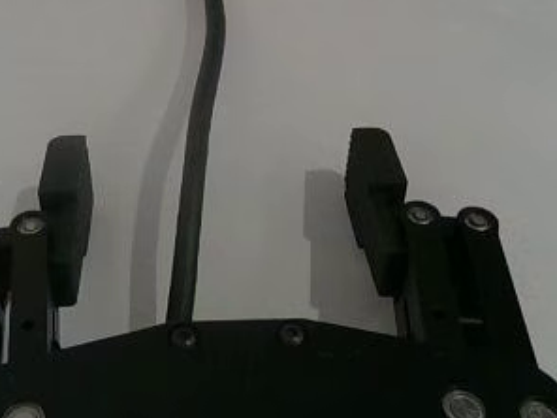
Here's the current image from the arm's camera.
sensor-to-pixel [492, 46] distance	21 centimetres
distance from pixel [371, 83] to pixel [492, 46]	4 centimetres
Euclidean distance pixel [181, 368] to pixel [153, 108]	10 centimetres
